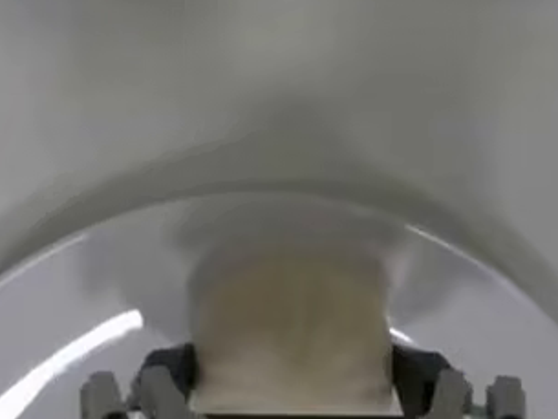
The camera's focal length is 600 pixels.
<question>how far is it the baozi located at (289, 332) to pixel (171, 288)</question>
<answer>~4.7cm</answer>
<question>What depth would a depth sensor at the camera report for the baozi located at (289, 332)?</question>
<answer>~22.5cm</answer>
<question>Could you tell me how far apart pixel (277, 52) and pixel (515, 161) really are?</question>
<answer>~11.3cm</answer>
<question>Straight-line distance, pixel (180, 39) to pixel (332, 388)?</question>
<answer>~15.0cm</answer>
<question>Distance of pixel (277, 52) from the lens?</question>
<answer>~25.1cm</answer>
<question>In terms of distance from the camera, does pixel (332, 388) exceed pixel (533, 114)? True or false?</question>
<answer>false</answer>
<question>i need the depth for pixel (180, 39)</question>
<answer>~24.5cm</answer>
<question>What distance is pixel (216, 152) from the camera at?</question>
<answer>~24.4cm</answer>
